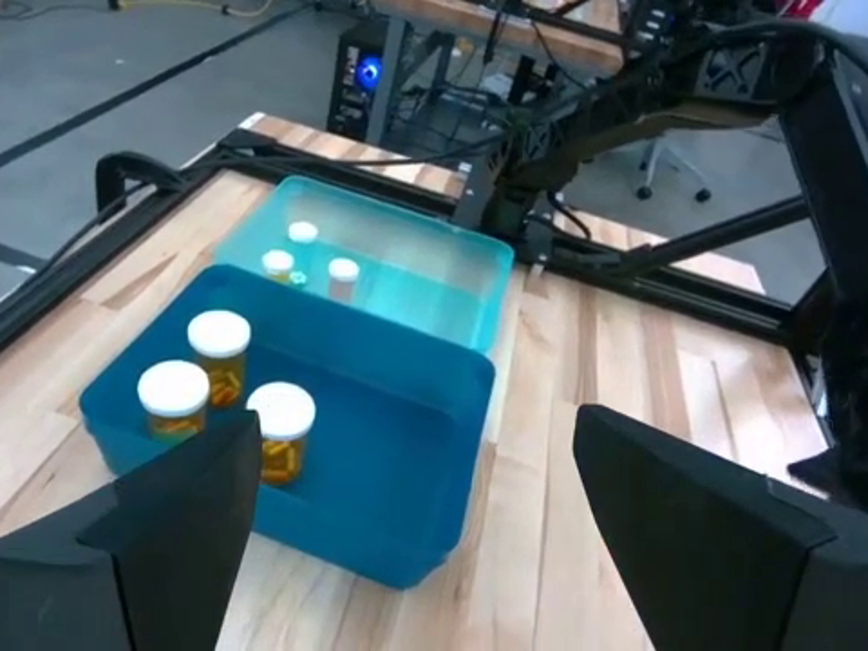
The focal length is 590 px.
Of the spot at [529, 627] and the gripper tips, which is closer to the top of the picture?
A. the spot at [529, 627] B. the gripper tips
B.

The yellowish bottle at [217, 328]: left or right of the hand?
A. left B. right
A.

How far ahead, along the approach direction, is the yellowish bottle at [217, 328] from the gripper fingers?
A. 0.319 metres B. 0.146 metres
A.

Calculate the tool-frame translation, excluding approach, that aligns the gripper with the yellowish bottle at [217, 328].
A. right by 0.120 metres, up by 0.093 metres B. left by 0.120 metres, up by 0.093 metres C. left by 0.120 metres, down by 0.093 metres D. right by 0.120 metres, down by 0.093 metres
C.

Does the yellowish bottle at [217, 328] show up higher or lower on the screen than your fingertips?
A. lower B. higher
B.

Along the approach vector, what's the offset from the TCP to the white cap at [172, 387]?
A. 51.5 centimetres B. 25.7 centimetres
B.

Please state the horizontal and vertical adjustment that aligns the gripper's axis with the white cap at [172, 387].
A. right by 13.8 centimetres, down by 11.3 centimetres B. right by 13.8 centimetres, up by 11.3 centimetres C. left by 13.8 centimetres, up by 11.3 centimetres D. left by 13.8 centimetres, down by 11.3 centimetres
D.

